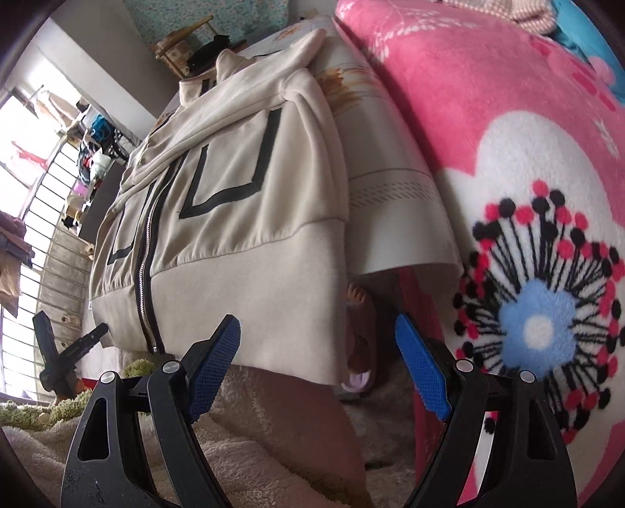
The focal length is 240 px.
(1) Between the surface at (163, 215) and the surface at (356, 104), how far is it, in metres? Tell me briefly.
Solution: roughly 0.229 m
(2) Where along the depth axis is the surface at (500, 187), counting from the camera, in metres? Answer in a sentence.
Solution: That's 0.093 m.
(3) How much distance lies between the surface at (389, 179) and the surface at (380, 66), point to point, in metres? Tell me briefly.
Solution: Straight line: 0.210 m.
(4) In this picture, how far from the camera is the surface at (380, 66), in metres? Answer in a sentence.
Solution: The surface at (380, 66) sits about 0.216 m away.
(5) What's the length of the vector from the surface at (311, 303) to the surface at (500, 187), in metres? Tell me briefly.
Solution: Best guess: 0.116 m.
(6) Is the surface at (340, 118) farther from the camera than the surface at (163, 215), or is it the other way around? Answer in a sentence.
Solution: The surface at (163, 215) is the more distant one.
